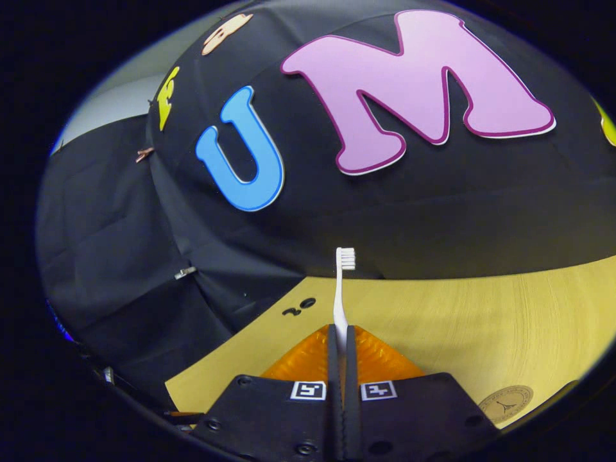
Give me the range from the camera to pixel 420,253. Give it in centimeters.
Approximately 37.0 centimeters
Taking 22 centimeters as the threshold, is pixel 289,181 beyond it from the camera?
Yep
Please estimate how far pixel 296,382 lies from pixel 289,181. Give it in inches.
Approximately 16.3 inches
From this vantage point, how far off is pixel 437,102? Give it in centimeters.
Approximately 18.3 centimeters
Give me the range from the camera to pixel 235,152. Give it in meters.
Approximately 0.454 meters
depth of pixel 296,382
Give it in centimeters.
Approximately 6.2 centimeters
